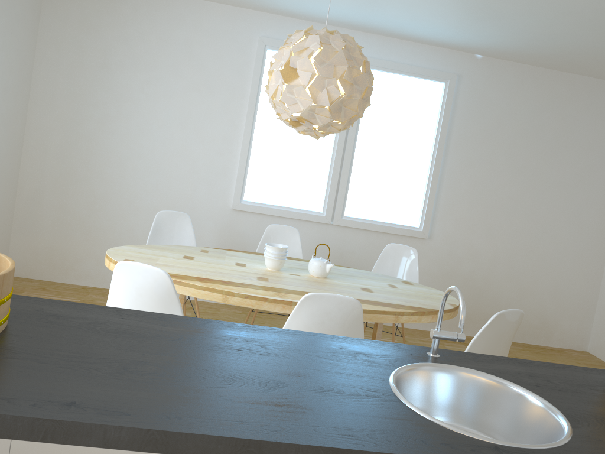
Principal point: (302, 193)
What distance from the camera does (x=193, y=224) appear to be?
4.80 meters

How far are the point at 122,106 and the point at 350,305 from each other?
3280mm

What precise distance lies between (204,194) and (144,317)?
344 cm

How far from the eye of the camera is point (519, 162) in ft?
16.7

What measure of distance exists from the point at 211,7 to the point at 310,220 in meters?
2.11

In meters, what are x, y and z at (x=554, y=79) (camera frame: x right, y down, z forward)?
(2.44, -1.11, 5.06)

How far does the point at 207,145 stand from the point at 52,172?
137 cm

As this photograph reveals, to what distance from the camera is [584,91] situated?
511 centimetres

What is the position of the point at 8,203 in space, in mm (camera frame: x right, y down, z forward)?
(-2519, 78, 4481)

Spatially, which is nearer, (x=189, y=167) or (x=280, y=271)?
(x=280, y=271)

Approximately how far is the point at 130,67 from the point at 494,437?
424cm

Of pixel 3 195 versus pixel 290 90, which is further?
pixel 3 195

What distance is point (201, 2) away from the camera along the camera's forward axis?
15.3 feet

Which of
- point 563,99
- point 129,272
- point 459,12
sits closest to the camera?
point 129,272

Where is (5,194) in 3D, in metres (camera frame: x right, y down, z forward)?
(-2.50, 0.01, 4.40)

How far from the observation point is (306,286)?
3.01m

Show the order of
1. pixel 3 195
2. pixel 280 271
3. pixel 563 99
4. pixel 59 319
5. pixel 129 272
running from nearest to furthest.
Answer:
1. pixel 59 319
2. pixel 129 272
3. pixel 280 271
4. pixel 3 195
5. pixel 563 99

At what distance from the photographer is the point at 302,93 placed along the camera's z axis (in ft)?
9.29

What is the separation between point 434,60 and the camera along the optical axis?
194 inches

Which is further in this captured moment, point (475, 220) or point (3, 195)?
point (475, 220)

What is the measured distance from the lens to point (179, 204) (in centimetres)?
477

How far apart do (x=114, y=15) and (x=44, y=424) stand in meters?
4.39

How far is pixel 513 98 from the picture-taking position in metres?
5.04
